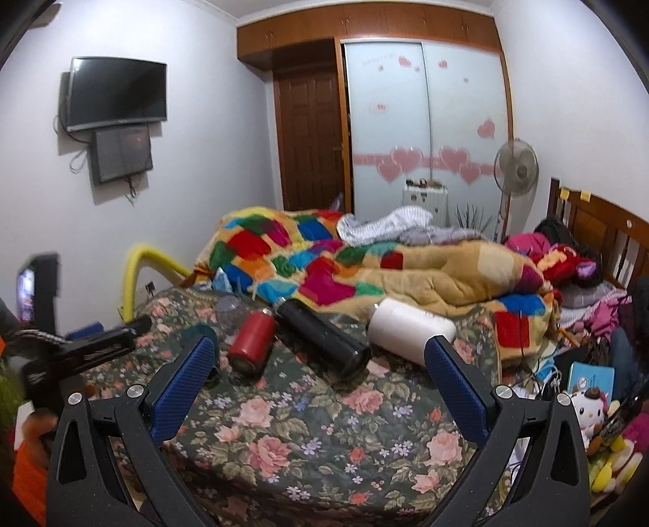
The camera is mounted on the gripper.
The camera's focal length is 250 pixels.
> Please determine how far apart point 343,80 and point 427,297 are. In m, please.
2.004 m or so.
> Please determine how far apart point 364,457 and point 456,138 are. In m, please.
2.286 m or so.
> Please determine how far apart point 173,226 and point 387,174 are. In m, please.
1.784 m or so.
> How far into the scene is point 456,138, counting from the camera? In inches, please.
I'd say 67.0 in.
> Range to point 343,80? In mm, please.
The depth is 1717 mm.
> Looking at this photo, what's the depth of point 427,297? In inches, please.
About 26.1 in.
